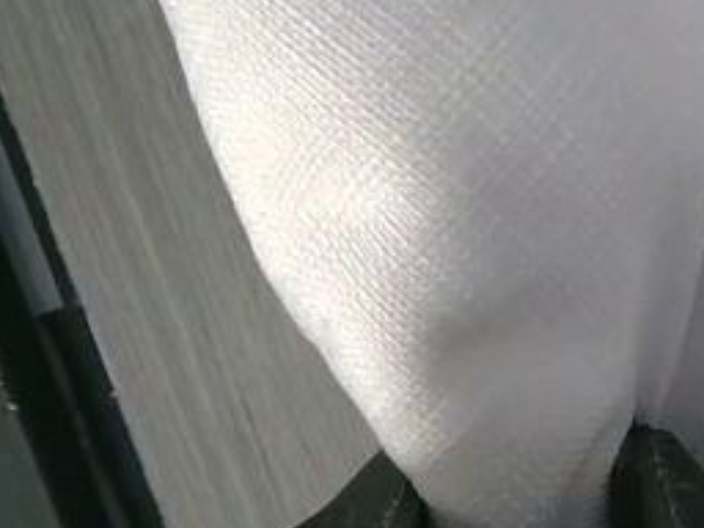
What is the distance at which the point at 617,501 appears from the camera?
118 mm

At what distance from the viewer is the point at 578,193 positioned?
0.109 metres

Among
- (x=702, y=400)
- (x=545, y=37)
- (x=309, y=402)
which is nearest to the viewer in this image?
(x=545, y=37)

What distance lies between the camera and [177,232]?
20.6 cm

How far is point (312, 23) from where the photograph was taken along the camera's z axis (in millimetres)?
107

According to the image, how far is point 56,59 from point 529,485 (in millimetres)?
143

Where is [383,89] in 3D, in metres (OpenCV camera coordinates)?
(0.003, -0.017, 0.106)

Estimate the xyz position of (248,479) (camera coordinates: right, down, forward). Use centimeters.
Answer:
(-1.9, 4.1, 21.1)

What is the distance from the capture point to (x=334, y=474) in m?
0.193

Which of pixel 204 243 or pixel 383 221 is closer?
pixel 383 221

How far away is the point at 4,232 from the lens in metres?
0.271

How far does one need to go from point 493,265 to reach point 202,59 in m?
0.036

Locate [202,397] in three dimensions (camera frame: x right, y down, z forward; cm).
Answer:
(-2.8, 2.6, 21.5)

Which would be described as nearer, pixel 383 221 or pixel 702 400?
pixel 383 221

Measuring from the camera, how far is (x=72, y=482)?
267mm

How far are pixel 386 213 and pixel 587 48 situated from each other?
0.026m

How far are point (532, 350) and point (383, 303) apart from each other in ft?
0.053

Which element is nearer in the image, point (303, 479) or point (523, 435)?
point (523, 435)

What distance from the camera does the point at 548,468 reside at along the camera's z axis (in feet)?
0.373

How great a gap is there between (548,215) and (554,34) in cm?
1.8

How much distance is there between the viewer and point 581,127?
0.108 meters

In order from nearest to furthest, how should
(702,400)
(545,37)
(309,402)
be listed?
(545,37), (702,400), (309,402)

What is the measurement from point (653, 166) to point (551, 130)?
15 mm
